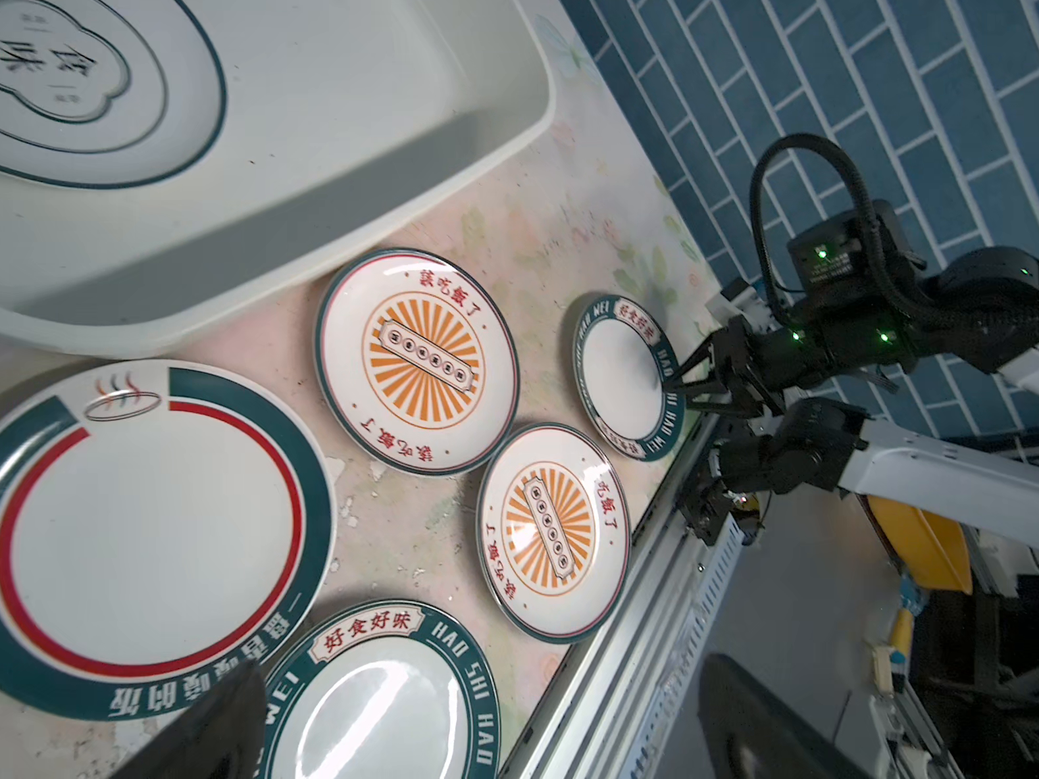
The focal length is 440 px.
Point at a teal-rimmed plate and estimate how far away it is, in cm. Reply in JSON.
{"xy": [622, 349], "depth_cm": 52.0}
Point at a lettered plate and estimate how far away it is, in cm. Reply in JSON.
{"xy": [135, 533], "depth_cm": 25.3}
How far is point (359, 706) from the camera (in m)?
0.296
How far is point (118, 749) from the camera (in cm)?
23.2
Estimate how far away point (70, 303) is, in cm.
25.6
